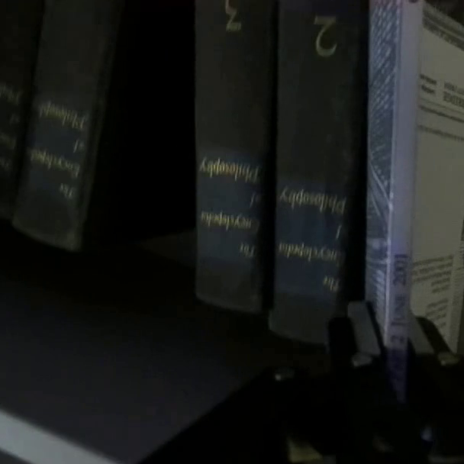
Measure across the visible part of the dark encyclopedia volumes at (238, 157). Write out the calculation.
Actual span ≈ 4.1 cm
Endpoints: (195, 157), (269, 157)
Span in the image = 269 - 195 = 74 px
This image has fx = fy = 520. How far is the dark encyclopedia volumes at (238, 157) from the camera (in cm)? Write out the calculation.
Depth = focal length * actual span / span in the image = 520 * 4.1 / 74 = 28.8 cm
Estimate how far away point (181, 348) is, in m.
0.37
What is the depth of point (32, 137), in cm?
30.7
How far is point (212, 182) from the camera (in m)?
0.28
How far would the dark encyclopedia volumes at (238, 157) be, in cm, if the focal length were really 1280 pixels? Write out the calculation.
Depth = focal length * actual span / span in the image = 1280 * 4.1 / 74 = 70.9 cm
